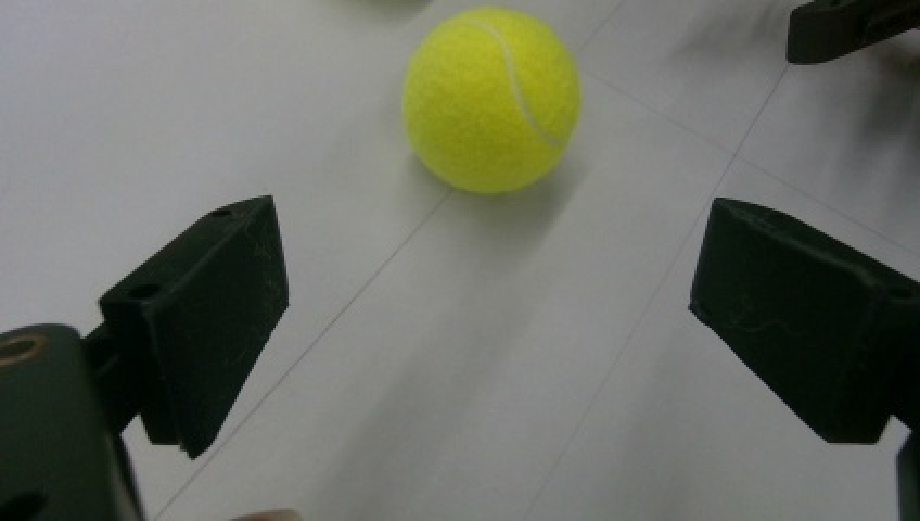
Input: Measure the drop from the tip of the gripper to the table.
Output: 7.2 cm.
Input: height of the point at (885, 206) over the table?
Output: 0.0 cm.
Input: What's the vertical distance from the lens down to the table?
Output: 16.6 cm.
